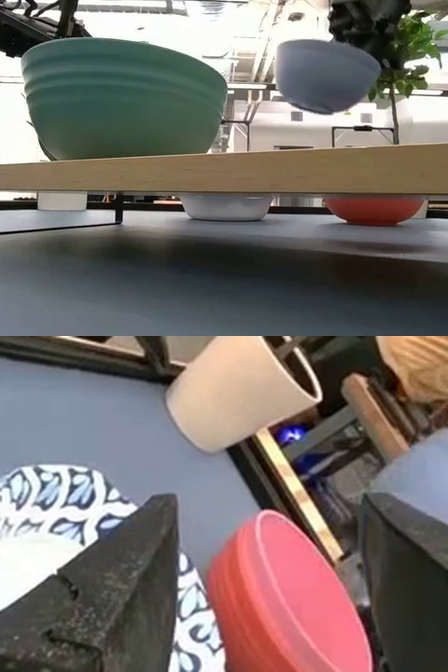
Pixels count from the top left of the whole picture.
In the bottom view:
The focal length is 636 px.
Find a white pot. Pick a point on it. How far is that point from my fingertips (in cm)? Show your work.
Where the fingertips would meet: pixel (272, 523), depth ≈ 11.0 cm
White pot: pixel (237, 375), depth ≈ 66.7 cm
Forward = object depth − fingertip depth = 66.7 − 11.0 = 55.7 cm
Right of the fingertips ≈ 1.5 cm
Down from the fingertips ≈ -5.8 cm
Straight-line distance = √(forward² + right² + down²) = √(55.7² + 1.5² + (-5.8)²) = 56.0 cm
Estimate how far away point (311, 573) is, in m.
0.548
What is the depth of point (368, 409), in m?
1.941
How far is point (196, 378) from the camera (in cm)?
69.9
